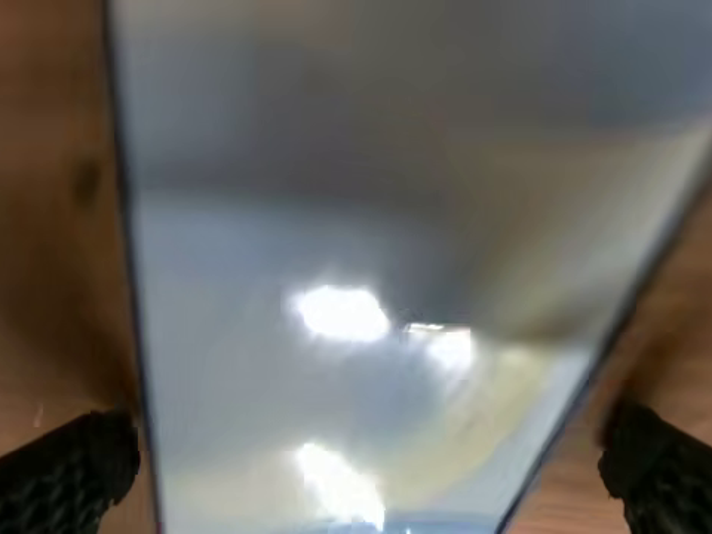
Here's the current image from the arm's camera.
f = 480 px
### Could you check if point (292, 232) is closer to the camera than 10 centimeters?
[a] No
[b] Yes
b

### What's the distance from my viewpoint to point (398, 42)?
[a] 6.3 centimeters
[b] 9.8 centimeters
a

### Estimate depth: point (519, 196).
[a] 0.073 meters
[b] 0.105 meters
a

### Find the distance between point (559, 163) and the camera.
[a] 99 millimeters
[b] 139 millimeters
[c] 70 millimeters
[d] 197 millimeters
c

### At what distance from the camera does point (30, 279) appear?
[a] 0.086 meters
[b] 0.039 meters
a

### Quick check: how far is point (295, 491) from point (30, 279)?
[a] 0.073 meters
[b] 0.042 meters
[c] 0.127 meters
a

